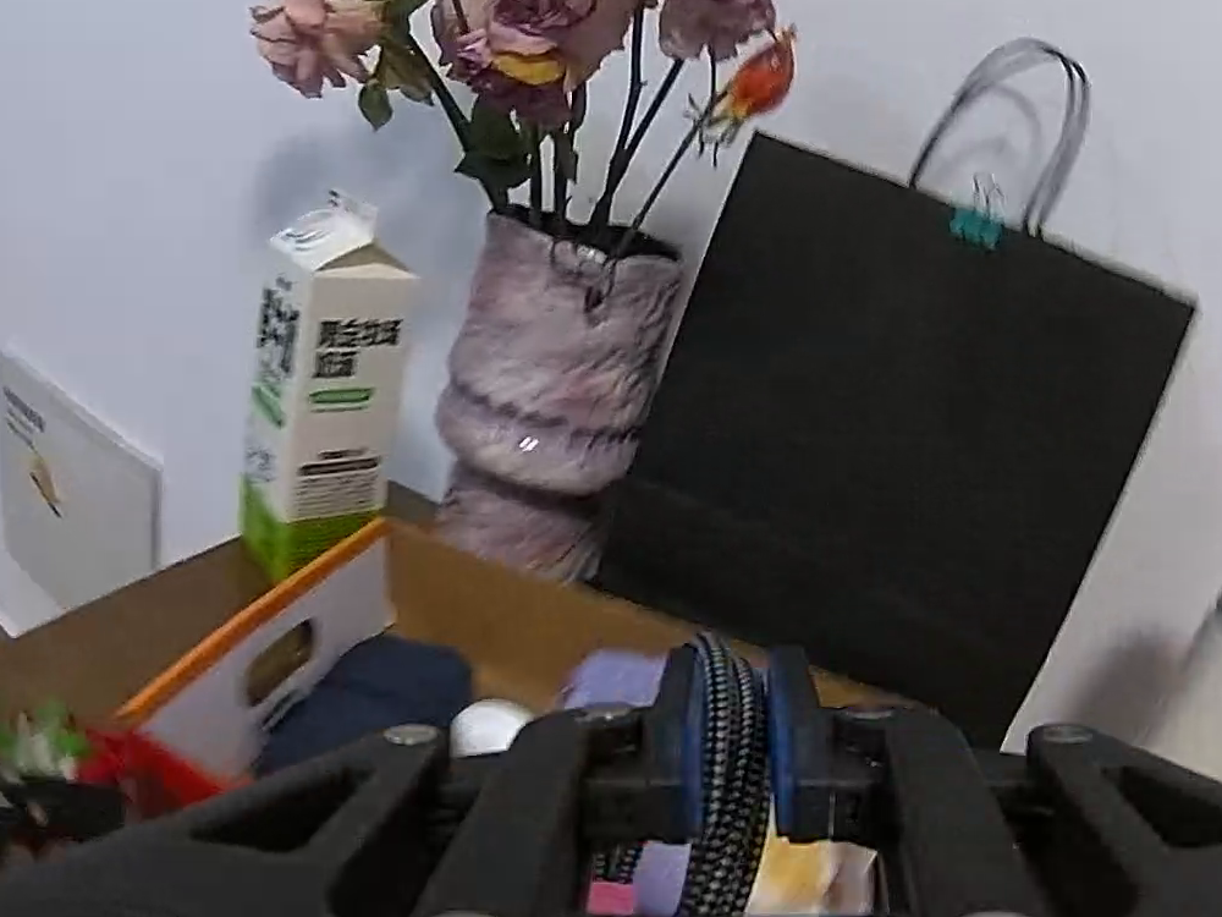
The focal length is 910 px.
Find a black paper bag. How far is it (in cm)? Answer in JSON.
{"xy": [897, 429], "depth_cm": 46.1}
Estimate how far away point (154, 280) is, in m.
0.789
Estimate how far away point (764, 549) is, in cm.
49.6
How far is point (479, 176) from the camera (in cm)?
48.1
